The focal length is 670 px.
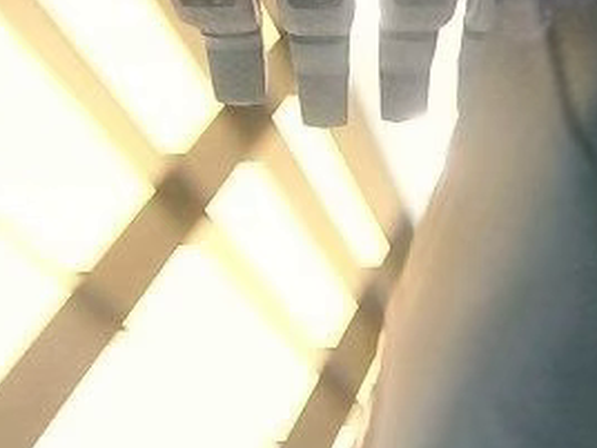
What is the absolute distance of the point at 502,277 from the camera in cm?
6.1

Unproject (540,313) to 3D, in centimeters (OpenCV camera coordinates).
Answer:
(2.2, 0.8, 6.0)

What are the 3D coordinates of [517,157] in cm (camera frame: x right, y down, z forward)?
(1.9, -0.6, 5.7)

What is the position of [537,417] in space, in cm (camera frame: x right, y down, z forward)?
(2.3, 1.9, 6.5)

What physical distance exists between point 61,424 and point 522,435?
129 millimetres

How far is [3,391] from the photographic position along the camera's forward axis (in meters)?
0.161

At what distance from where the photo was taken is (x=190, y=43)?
0.160 metres

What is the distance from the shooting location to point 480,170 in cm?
6.1

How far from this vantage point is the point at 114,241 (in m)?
0.165

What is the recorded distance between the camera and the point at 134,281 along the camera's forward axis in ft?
0.556

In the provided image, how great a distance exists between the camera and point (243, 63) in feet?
0.455

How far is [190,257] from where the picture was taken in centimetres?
17.6

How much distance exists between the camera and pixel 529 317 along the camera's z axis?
0.198 ft

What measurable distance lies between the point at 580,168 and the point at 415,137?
0.156 meters

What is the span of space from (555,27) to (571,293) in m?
0.023
